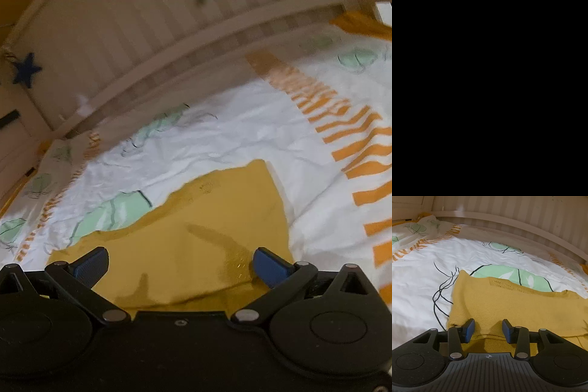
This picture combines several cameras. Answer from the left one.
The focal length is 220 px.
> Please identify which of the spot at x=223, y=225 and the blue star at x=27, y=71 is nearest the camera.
The spot at x=223, y=225.
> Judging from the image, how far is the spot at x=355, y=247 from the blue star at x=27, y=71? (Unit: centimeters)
About 163.6 centimeters.
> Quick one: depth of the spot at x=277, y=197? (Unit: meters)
About 0.218 meters.
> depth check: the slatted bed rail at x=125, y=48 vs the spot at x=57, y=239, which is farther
The slatted bed rail at x=125, y=48.
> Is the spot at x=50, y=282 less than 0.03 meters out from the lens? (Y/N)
N.
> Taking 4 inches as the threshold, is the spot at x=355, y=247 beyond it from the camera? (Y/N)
Y.
